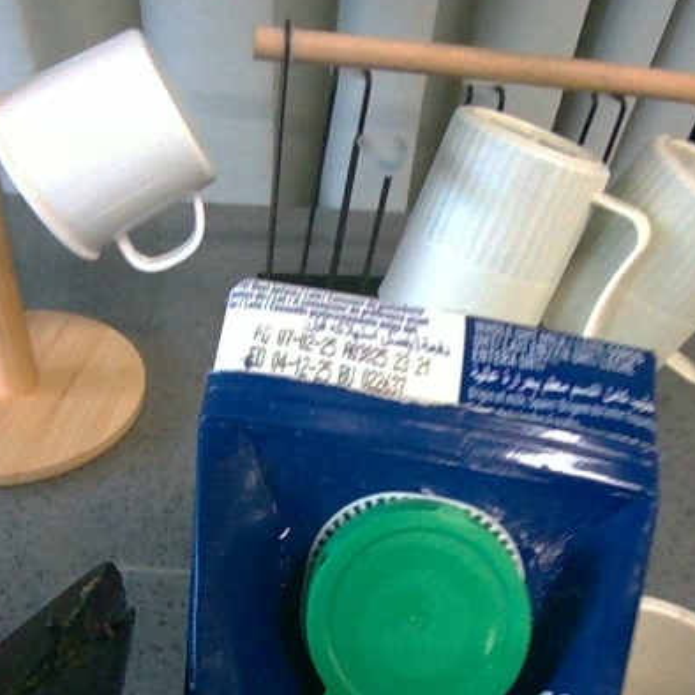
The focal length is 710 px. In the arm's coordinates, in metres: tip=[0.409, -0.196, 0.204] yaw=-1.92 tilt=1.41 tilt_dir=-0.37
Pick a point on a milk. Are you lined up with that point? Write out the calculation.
Milk: at (422, 609)
Where the gripper would land if lowered vertically: (412, 573)
Gap right in the picture ≈ -0.001 m
Gap up in the picture ≈ -0.012 m
Picture right, in the arm's axes = (cos(yaw), sin(yaw)) = (cos(-1.92), sin(-1.92)) = (-0.342, -0.940)
Picture up, in the arm's axes = (-sin(yaw), cos(yaw)) = (0.940, -0.342)
Move = gap right * picture right + gap up * picture up = -0.001 * (-0.342, -0.940) + (-0.012) * (0.940, -0.342) = (-0.011, 0.005) m
New position = tip + move = (0.409, -0.196) + (-0.011, 0.005) = (0.398, -0.191) m
Length of the move = sqrt((-0.011)^2 + 0.005^2) = 0.012 m
Lined up (within 0.02 m)? 0.012 < 0.02, so yes
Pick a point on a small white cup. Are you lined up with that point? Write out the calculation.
Small white cup: at (104, 140)
Where the gripper would land if lowered vertically: (412, 573)
Gap right in the picture ≈ -0.101 m
Gap up in the picture ≈ 0.208 m
Picture right, in the arm's axes = (cos(yaw), sin(yaw)) = (cos(-1.92), sin(-1.92)) = (-0.342, -0.940)
Picture up, in the arm's axes = (-sin(yaw), cos(yaw)) = (0.940, -0.342)
Move = gap right * picture right + gap up * picture up = -0.101 * (-0.342, -0.940) + 0.208 * (0.940, -0.342) = (0.230, 0.024) m
New position = tip + move = (0.409, -0.196) + (0.230, 0.024) = (0.639, -0.172) m
Length of the move = sqrt(0.230^2 + 0.024^2) = 0.231 m
Lined up (within 0.02 m)? 0.231 >= 0.02, so no
